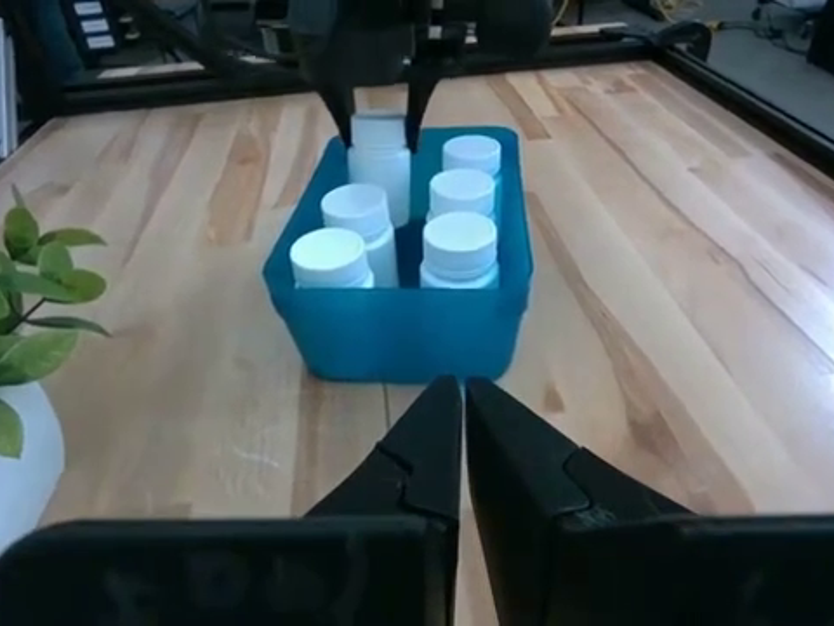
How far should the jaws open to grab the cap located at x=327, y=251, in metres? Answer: 0.035 m
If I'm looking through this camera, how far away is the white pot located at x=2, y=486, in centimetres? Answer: 21.6 cm
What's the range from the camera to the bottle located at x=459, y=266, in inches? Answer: 10.4 in
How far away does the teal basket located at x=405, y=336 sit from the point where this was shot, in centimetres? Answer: 26.7 cm
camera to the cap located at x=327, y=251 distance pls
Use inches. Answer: 10.6 in
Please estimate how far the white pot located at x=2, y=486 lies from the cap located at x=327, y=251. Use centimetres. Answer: 16.1 cm
